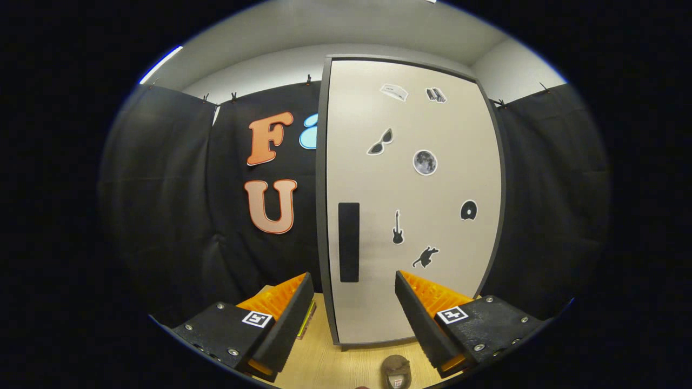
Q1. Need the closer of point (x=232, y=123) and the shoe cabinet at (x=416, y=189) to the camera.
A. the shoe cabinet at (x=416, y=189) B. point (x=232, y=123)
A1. A. the shoe cabinet at (x=416, y=189)

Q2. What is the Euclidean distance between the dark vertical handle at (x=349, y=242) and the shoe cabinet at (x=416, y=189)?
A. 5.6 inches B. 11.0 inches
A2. A. 5.6 inches

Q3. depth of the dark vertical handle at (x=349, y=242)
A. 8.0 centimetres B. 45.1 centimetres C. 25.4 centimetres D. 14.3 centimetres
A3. C. 25.4 centimetres

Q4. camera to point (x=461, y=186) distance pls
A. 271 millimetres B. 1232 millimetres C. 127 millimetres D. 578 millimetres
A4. A. 271 millimetres

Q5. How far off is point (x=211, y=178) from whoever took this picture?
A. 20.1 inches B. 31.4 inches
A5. B. 31.4 inches

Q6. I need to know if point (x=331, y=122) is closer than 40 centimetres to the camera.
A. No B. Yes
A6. B. Yes

